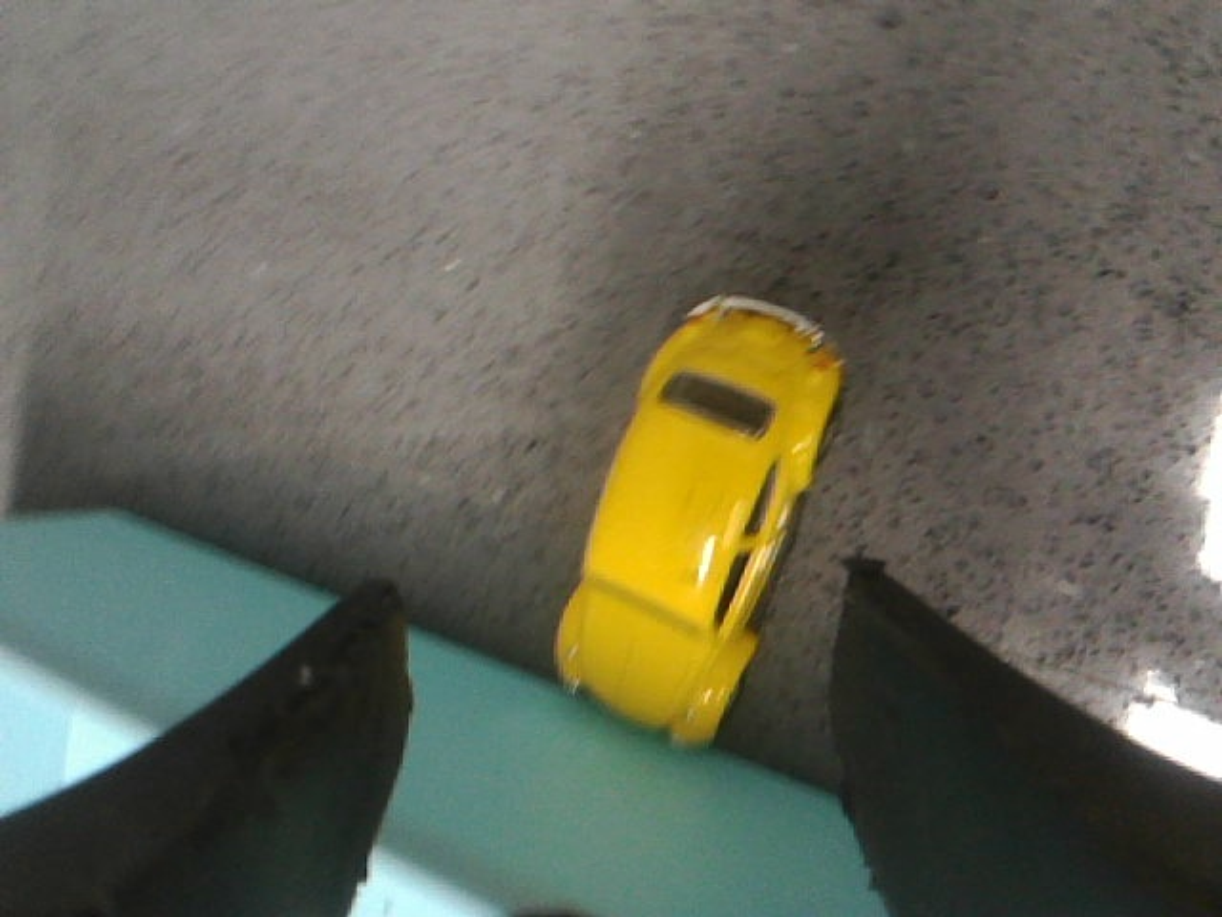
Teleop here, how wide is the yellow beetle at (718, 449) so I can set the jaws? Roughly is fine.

4 cm.

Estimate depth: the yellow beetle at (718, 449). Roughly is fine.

20 cm.

